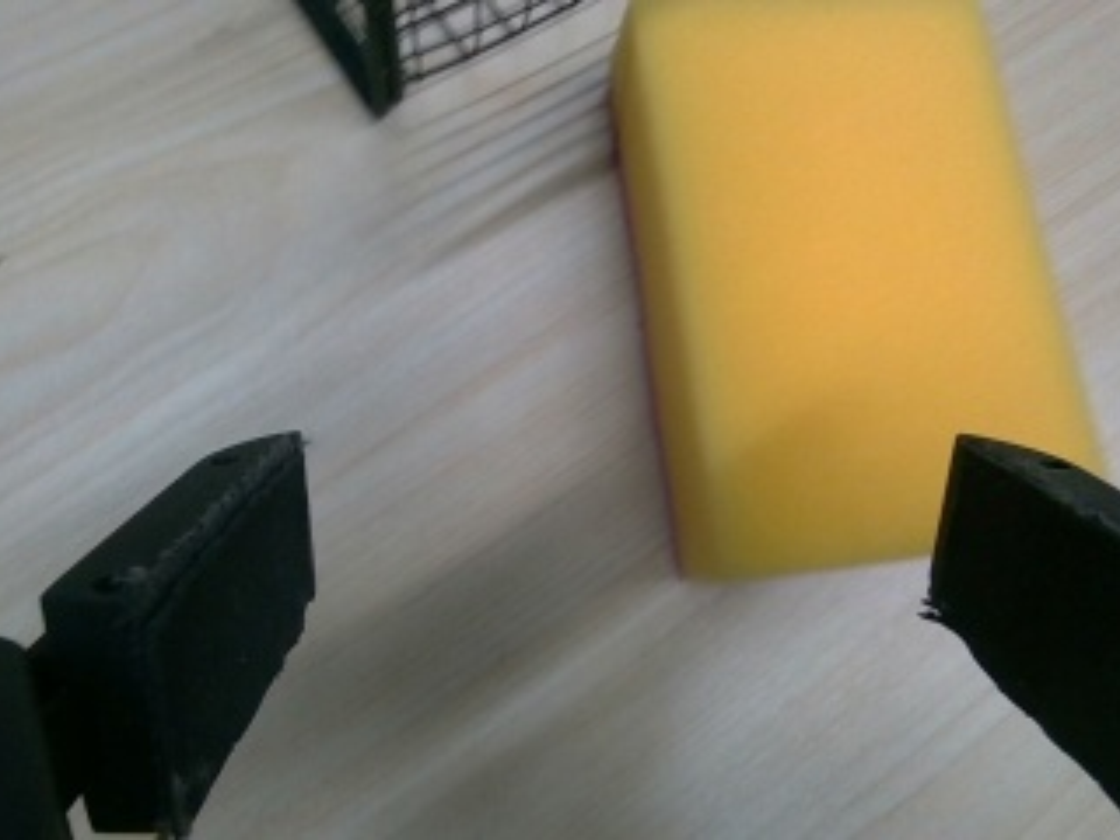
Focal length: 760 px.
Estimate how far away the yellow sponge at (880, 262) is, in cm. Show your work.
Actual size ≈ 7.4 cm
Opposite edges: (642, 299), (1040, 239)
Size in the image = √((1040 - 642)² + (299 - 239)²) = 402 px
Distance = focal length · actual size / size in the image = 760 · 7.4 / 402 = 14.0 cm
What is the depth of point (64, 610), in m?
0.061
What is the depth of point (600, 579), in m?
0.147
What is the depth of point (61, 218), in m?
0.151
